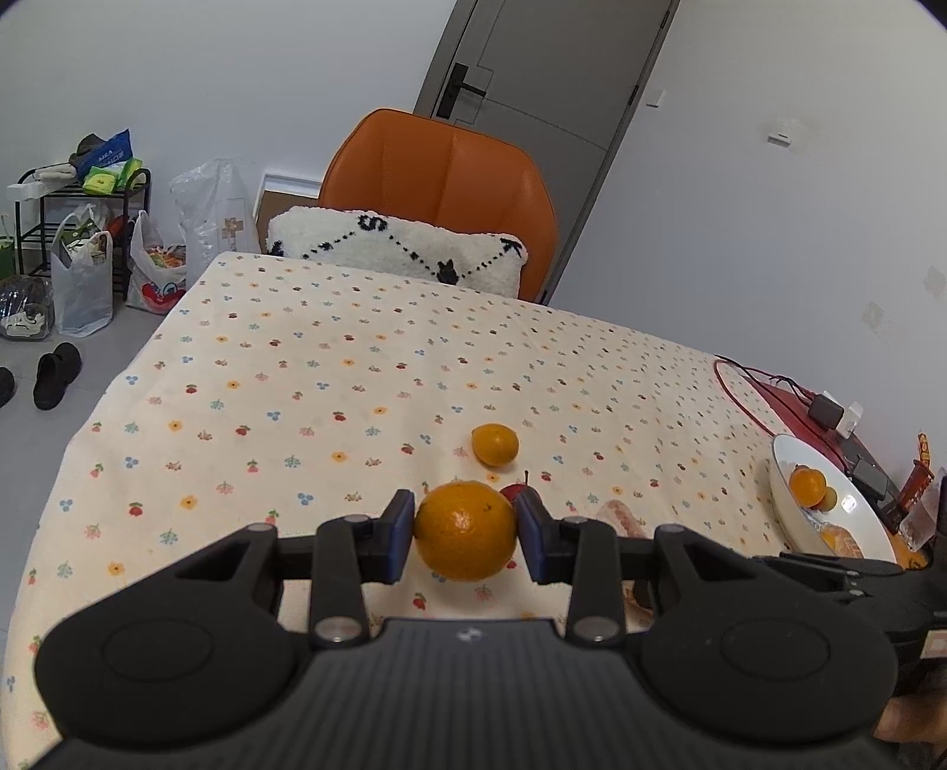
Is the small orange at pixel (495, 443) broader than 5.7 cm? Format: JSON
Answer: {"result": false}
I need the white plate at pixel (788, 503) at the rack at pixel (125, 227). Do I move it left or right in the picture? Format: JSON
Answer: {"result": "left"}
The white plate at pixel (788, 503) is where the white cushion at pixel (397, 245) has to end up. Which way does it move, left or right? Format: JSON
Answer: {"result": "right"}
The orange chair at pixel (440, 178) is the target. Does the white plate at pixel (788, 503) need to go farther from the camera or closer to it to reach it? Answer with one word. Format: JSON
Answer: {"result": "farther"}
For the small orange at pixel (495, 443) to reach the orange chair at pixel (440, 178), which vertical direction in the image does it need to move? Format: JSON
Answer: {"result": "up"}
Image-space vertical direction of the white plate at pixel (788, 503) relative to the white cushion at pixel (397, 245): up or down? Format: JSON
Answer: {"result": "down"}
